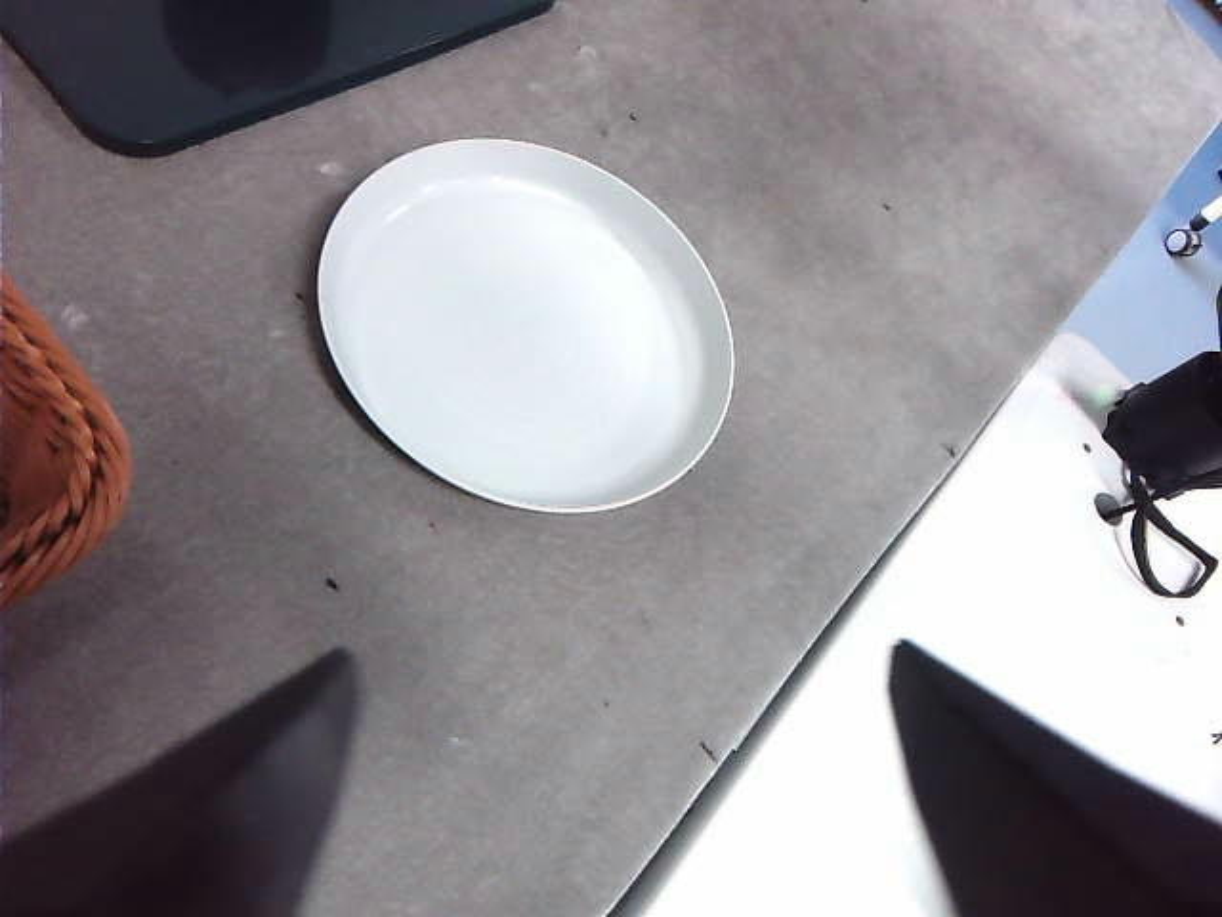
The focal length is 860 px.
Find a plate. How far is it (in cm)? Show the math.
Pixel: (527, 325)
Edge pixels: (338, 213), (713, 438)
Size in the image = √((713 - 338)² + (438 - 213)²) = 437 px
Actual size ≈ 18.8 cm
Depth = focal length × actual size / size in the image = 860 × 18.8 / 437 = 37.0 cm
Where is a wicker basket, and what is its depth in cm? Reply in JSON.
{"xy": [65, 453], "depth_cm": 24.6}
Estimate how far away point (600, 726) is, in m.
0.334
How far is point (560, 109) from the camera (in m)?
0.458
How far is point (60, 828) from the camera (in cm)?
7.8
